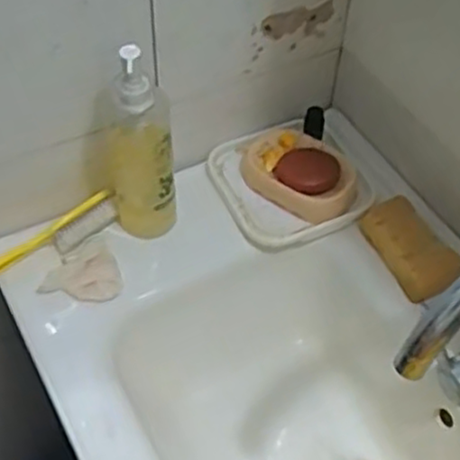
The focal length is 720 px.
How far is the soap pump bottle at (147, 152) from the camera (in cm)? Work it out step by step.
Opposite edges: (132, 42), (147, 239)
Actual size ~ 20.1 cm
Size in pixels = sqrt((147 - 132)**2 + (239 - 42)**2) = 198 px
Distance = focal length * actual size / size in pixels = 720 * 20.1 / 198 = 73.1 cm
